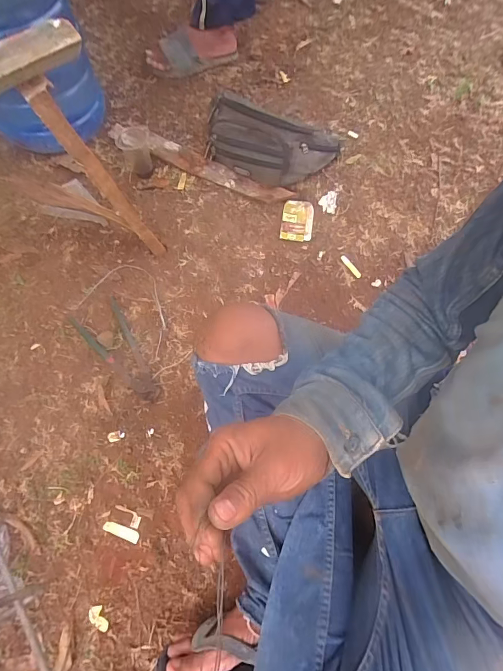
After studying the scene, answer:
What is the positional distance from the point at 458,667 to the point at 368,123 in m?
1.04

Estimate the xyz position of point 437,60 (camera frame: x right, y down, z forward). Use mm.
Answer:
(522, -773, 1062)

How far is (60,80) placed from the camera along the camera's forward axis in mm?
760

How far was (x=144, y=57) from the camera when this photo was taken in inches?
40.36

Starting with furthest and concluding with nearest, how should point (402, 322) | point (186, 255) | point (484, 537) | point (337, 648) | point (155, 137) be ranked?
point (155, 137), point (186, 255), point (337, 648), point (402, 322), point (484, 537)

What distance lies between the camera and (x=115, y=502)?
2.002 ft

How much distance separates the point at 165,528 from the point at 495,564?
481mm

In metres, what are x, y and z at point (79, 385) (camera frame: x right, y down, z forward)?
(-0.314, 0.092, 0.689)

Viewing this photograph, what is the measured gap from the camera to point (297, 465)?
0.25 m

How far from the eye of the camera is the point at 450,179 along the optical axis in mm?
883

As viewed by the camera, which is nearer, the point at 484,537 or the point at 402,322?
the point at 484,537

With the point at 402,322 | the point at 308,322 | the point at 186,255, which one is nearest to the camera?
the point at 402,322

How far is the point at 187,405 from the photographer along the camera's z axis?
679mm

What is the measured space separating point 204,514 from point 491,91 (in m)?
1.28

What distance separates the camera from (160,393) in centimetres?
68.3

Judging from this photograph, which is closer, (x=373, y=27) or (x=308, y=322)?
(x=308, y=322)

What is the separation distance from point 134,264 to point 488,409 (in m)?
0.71

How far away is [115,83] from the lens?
1018 millimetres

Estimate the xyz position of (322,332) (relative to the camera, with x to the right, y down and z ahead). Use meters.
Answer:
(0.099, -0.004, 0.530)

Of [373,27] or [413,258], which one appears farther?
[373,27]

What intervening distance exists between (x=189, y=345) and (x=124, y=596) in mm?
408

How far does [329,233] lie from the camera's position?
831 millimetres

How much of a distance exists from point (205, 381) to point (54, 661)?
0.45 meters
